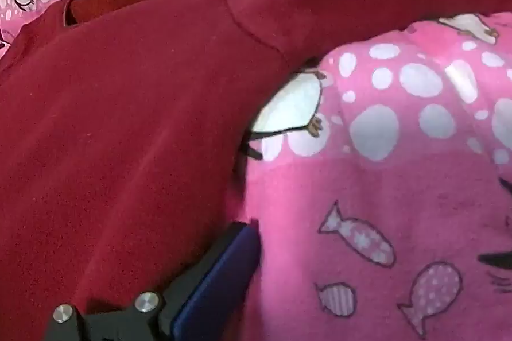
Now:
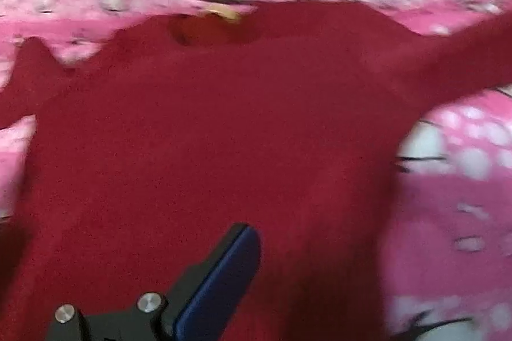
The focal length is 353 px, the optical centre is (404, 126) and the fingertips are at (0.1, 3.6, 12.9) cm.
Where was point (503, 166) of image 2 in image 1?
[425, 134]
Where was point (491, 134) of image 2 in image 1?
[409, 80]
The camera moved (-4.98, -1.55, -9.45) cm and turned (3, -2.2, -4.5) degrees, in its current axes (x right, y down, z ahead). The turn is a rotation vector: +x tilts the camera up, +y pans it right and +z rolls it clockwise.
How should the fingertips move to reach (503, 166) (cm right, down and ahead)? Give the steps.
Same point in image 1: (425, 134)
Lens distortion: small
With the camera's turn undone = (425, 134) rotated by (-3, 2.2, 4.5) degrees = (437, 155)
Shift in x = 437 - 503 = -66 px
Pixels from centre = 437 - 404 = 33 px
Depth = (focal length * move right - pixels from centre * move ahead) / shift = (353 * (-4.98) - 33 * (-9.45)) / (-66) = (-1757.94 - (-311.85)) / (-66) = -1446.09 / (-66) = 21.9 cm
Right of the camera ~ 6.4 cm
Down from the camera ~ 2.6 cm
Offset = (right, down, depth) - fingertips = (6.4, 2.6, 21.9) - (0.1, 3.6, 12.9) = (6.3, -1.0, 9.0) cm
Would closing now pinch that exact spot? no
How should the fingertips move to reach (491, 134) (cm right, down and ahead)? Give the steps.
Same point in image 1: (409, 80)
Lens distortion: small
With the camera's turn undone = (409, 80) rotated by (-3, 2.2, 4.5) degrees = (425, 100)
Shift in x = 425 - 491 = -66 px
Pixels from centre = 425 - 404 = 21 px
Depth = (focal length * move right - pixels from centre * move ahead) / shift = (353 * (-4.98) - 21 * (-9.45)) / (-66) = (-1757.94 - (-198.45)) / (-66) = -1559.49 / (-66) = 23.6 cm
Right of the camera = (x - centre x) * depth / focal length = (491 - 404) * 23.6 / 353 = 5.8 cm
Down from the camera = (y - centre y) * depth / focal length = (134 - 126) * 23.6 / 353 = 0.5 cm
Offset = (right, down, depth) - fingertips = (5.8, 0.5, 23.6) - (0.1, 3.6, 12.9) = (5.7, -3.1, 10.7) cm
Would closing now pinch that exact spot? no
